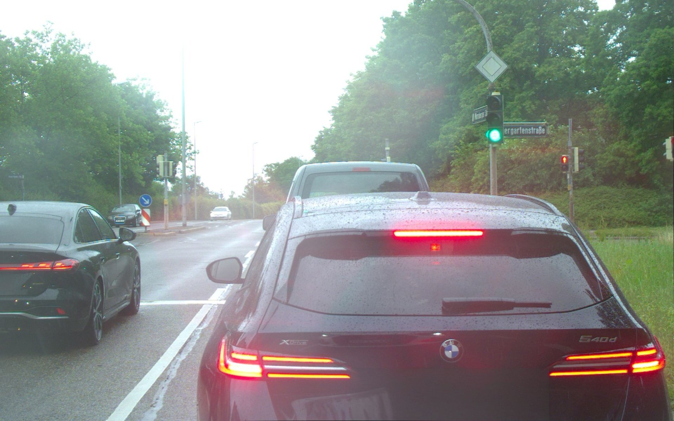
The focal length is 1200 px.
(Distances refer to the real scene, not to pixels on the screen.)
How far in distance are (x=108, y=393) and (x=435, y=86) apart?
5688cm

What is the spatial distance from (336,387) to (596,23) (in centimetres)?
5892

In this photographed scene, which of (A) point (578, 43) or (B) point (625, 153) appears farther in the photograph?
(A) point (578, 43)

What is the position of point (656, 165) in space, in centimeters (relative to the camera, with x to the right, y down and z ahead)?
(1293, -164, 4831)

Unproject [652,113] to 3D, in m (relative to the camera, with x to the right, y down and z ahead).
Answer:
(13.08, -3.79, 49.59)

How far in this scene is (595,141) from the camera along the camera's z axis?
50561mm

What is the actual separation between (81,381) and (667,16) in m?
44.9

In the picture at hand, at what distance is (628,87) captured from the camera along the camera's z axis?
48.6 metres

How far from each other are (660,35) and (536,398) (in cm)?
4850

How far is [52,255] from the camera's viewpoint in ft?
36.9

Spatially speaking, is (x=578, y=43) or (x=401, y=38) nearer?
(x=578, y=43)

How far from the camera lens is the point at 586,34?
195 feet

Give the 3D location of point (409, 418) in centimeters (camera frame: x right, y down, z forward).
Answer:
(26, 73, 416)

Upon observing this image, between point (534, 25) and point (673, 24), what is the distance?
1222cm

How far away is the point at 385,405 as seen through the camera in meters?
3.93

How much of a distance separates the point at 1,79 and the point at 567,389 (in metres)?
68.0

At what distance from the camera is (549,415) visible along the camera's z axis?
4.17 m

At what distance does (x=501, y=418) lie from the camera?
13.6ft

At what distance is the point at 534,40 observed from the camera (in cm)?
5853

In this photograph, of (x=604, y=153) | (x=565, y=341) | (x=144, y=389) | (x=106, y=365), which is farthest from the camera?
(x=604, y=153)

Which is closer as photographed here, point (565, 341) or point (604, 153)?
point (565, 341)

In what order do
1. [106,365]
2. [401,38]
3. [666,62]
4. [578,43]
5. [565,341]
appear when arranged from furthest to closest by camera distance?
[401,38], [578,43], [666,62], [106,365], [565,341]

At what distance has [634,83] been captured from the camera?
49.4 metres
